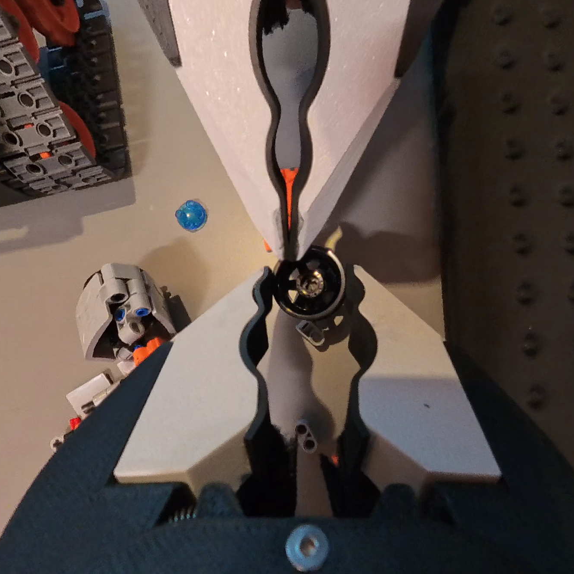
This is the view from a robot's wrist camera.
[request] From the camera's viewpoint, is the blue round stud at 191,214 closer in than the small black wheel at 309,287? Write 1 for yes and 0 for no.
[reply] 0
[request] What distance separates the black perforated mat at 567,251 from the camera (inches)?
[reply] 5.8 in, roughly.
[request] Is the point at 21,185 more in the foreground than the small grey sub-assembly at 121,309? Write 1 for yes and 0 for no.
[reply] 0
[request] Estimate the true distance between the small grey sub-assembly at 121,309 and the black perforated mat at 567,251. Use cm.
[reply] About 19.7 cm.
